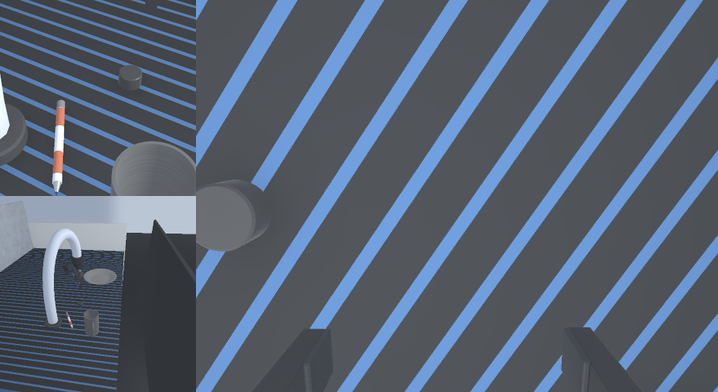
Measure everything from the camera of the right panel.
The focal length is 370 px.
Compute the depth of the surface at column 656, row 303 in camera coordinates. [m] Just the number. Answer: 0.218
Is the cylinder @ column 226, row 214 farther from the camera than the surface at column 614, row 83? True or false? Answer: False
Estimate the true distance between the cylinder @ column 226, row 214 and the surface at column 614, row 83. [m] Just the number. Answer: 0.202
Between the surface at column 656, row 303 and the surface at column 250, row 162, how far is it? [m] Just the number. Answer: 0.238
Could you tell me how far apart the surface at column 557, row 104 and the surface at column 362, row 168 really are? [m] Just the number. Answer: 0.108
